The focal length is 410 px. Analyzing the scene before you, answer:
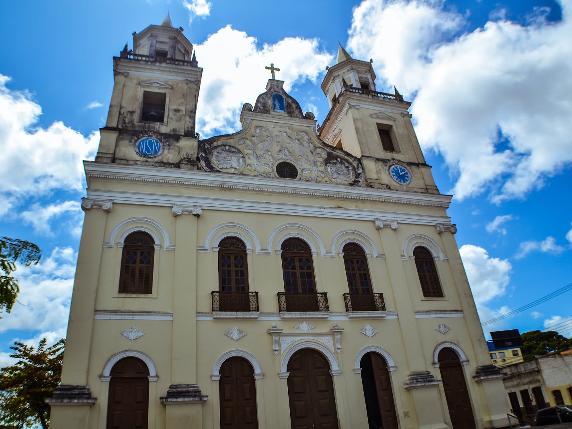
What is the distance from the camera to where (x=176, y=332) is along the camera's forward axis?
34.5ft

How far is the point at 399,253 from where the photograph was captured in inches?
556

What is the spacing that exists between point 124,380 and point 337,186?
347 inches

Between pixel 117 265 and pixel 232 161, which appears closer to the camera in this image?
pixel 117 265

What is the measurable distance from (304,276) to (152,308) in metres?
4.63

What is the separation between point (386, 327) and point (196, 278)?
6.04 meters

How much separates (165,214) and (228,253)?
220 cm

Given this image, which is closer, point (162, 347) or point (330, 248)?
point (162, 347)

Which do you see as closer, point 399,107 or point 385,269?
point 385,269

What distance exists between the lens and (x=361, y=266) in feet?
44.8

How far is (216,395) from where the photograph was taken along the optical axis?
10274 millimetres

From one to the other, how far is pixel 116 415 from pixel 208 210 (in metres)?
5.96

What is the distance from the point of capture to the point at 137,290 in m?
10.9

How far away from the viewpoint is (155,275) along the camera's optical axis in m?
11.2

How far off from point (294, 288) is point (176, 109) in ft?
24.0

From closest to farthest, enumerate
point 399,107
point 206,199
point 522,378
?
point 206,199, point 399,107, point 522,378

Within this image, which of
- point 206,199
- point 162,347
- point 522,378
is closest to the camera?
point 162,347

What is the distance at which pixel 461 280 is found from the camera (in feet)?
47.6

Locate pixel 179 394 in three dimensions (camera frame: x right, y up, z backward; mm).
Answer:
(-2590, -4360, -9792)

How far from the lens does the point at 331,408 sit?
1123cm

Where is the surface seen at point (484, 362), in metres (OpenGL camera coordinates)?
(6.32, -4.71, -13.26)

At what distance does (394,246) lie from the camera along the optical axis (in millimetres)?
14176

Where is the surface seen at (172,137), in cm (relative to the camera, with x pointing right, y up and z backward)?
(-375, 255, -1333)
